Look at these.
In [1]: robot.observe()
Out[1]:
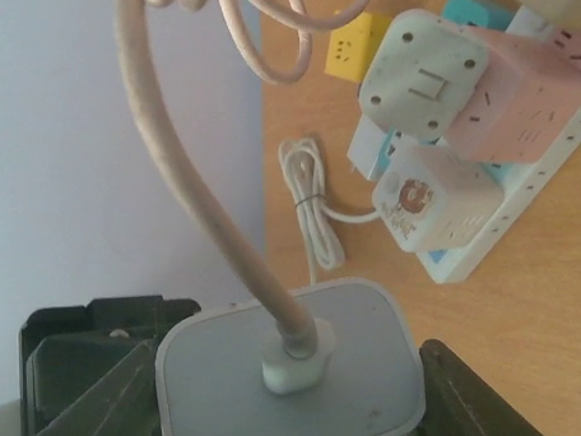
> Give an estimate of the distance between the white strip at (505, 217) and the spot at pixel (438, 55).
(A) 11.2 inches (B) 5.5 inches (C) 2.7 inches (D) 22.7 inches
B
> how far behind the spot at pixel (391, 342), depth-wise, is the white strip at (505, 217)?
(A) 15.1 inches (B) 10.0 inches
B
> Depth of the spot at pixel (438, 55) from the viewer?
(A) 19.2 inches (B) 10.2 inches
B
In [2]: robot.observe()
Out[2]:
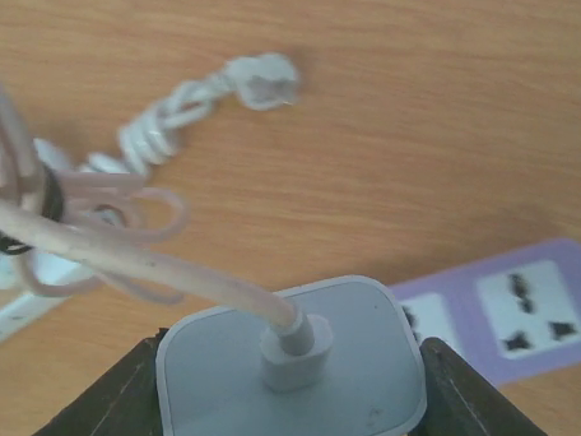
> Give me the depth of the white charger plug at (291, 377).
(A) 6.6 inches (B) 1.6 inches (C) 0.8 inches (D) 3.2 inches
D
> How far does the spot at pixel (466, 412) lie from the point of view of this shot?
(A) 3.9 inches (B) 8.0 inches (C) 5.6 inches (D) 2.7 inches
D
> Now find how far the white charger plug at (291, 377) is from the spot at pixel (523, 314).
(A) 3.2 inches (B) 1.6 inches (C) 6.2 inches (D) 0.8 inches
C
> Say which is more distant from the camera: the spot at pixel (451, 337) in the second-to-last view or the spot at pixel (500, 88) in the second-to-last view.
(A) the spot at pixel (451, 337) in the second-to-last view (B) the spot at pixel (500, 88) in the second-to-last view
A
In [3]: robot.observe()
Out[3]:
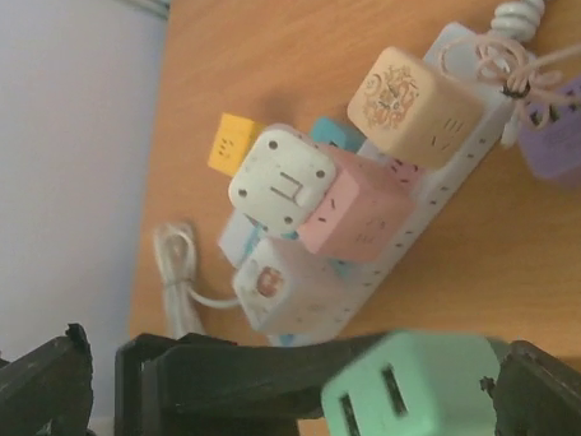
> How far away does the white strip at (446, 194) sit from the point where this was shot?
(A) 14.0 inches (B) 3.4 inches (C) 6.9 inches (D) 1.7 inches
A
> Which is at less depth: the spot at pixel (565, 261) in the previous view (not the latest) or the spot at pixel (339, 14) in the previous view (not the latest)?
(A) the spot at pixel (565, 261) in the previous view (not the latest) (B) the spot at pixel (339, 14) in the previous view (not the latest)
A
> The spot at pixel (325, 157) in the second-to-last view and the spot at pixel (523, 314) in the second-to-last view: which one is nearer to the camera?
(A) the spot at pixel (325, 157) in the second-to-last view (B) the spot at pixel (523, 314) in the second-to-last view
B
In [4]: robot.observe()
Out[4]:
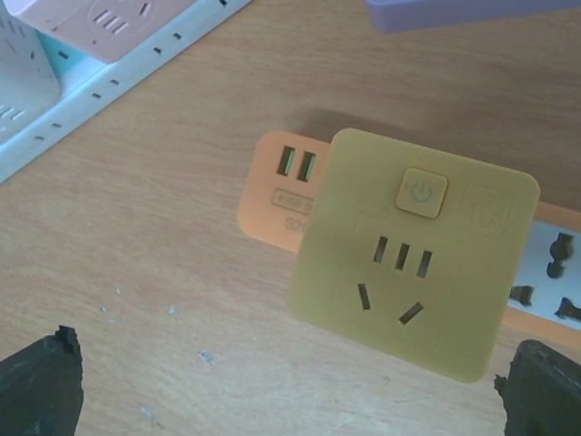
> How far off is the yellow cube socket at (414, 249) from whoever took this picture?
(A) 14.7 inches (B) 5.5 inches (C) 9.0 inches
B
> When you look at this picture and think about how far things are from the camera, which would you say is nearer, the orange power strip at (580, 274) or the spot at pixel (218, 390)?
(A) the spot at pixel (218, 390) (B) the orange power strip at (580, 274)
B
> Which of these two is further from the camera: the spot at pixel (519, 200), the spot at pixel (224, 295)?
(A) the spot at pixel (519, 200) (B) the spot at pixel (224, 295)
B
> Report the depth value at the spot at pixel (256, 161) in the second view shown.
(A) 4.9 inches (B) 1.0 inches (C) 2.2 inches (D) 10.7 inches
D
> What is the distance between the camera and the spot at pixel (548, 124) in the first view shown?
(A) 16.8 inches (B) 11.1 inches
B
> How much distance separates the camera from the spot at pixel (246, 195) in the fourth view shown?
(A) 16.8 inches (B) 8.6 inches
B
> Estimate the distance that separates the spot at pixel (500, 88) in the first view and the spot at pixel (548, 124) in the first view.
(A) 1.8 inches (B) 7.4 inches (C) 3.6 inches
A
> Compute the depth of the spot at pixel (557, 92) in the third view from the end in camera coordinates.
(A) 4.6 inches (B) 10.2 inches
B
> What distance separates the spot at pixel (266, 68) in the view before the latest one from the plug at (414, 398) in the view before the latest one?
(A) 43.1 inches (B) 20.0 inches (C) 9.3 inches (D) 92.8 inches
B
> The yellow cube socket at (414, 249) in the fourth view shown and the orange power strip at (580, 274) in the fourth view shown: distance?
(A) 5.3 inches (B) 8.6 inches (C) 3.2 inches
C
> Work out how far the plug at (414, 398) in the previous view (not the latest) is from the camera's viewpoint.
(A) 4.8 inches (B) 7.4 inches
A
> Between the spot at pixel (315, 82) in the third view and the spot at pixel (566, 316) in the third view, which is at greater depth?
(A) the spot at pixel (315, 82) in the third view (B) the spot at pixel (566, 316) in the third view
A
